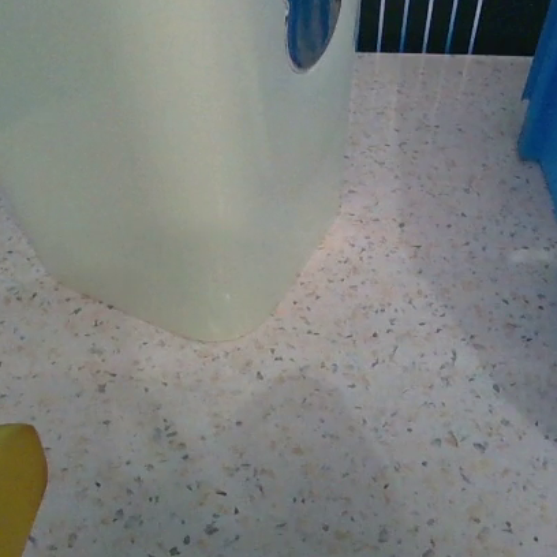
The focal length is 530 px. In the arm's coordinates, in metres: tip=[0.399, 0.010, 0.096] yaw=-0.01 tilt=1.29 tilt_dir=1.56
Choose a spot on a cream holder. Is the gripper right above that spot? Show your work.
Cream holder: pixel (134, 112)
Spot straight below the gripper: below the picture
Offset right in the picture ≈ -0.048 m
Offset up in the picture ≈ 0.088 m
Picture right, in the arm's axes = (cos(yaw), sin(yaw)) = (cos(-0.01), sin(-0.01)) = (1.000, -0.010)
Picture up, in the arm's axes = (-sin(yaw), cos(yaw)) = (0.010, 1.000)
Move = offset right · picture right + offset up · picture up = -0.048 · (1.000, -0.010) + 0.088 · (0.010, 1.000) = (-0.047, 0.088) m
New position = tip + move = (0.399, 0.010) + (-0.047, 0.088) = (0.352, 0.098) m
Distance to move = √((-0.047)² + 0.088²) = 0.100 m
Lined up (within 0.02 m)? 0.100 ≥ 0.02, so no
